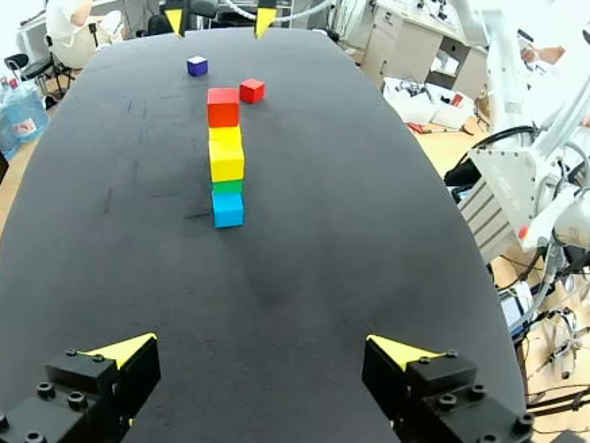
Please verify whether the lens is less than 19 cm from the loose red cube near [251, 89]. no
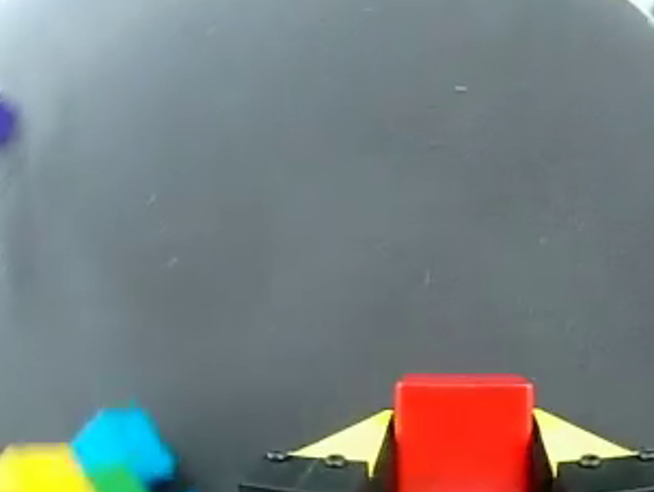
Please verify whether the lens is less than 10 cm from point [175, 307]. no
